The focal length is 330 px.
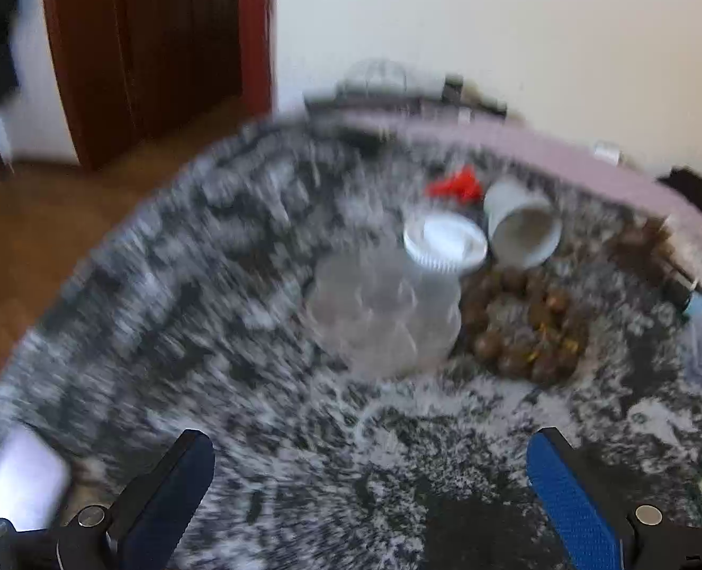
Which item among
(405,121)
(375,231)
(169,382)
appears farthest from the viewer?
(405,121)

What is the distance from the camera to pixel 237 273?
25.8cm

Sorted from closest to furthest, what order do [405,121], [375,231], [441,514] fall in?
[441,514]
[375,231]
[405,121]

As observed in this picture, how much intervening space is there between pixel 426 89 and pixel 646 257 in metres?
0.48

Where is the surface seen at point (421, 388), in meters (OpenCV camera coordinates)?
(0.041, 0.061, 0.203)

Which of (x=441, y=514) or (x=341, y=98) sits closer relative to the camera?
(x=441, y=514)

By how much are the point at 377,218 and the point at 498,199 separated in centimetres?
10.6

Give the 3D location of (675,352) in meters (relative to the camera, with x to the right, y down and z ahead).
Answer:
(0.284, 0.053, 0.218)

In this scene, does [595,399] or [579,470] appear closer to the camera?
[579,470]

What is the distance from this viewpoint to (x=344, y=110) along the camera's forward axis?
0.45 meters

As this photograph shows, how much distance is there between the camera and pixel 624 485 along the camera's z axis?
154 mm

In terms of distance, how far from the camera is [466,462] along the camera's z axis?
0.566ft

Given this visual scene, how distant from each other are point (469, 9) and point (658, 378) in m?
0.60

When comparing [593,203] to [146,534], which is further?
[593,203]

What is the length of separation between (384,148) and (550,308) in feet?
0.81

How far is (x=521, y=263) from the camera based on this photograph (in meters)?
0.28

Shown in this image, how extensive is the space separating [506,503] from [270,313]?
0.19 m

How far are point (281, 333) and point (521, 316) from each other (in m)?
0.17

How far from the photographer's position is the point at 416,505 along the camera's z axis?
15.8cm

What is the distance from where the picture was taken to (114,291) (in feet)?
0.82

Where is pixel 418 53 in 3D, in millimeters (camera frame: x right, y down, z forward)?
(115, -419, 546)

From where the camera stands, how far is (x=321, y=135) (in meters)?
0.39

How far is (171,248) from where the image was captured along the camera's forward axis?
27.8cm
